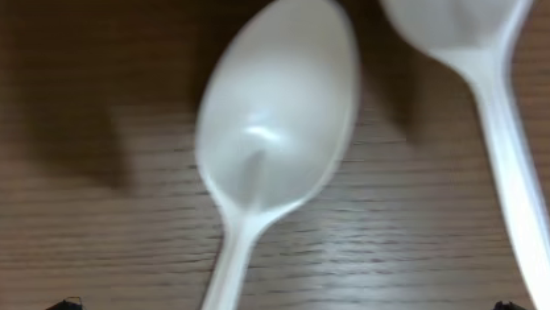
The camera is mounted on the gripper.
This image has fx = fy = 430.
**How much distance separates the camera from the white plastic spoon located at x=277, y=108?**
10.9 centimetres

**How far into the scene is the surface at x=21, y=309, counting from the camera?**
14.2 centimetres

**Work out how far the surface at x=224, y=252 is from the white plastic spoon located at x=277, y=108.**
5.3 centimetres

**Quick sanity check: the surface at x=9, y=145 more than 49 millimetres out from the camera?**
Yep

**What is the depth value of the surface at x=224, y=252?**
13.6 centimetres

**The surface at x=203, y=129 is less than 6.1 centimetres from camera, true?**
Nope

